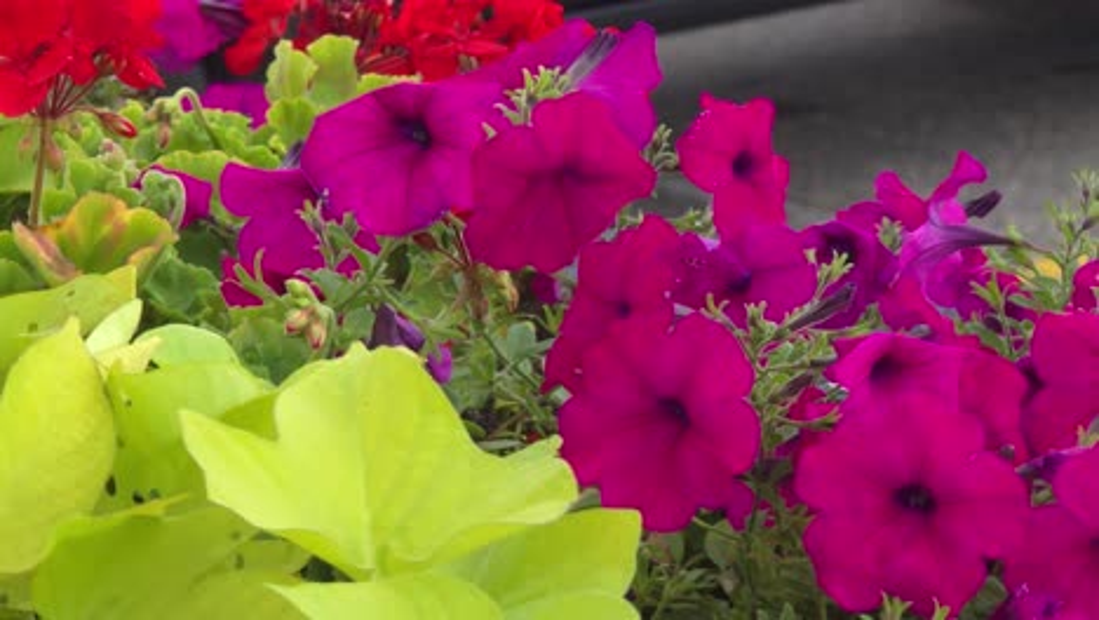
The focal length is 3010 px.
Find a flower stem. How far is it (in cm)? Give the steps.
Location: (38, 172)
Edges: (34, 226), (45, 116)
Span in the image = √((45 - 34)² + (226 - 116)²) = 111 px
True span ≈ 4.0 cm
Distance = focal length · true span / span in the image = 3010 · 4.0 / 111 = 108.5 cm
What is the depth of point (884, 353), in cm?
93.8
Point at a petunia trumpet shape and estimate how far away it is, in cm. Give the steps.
Location: (663, 419)
Edges: (644, 524), (691, 315)
Span in the image = √((691 - 644)² + (524 - 315)²) = 214 px
True span ≈ 6.7 cm
Distance = focal length · true span / span in the image = 3010 · 6.7 / 214 = 94.2 cm
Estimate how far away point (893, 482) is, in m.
0.920
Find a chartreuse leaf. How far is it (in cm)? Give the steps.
Location: (376, 468)
Edges: (184, 435), (574, 496)
Span in the image = √((574 - 184)² + (496 - 435)²) = 395 px
True span ≈ 10.2 cm
Distance = focal length · true span / span in the image = 3010 · 10.2 / 395 = 77.7 cm
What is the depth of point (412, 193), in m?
1.006
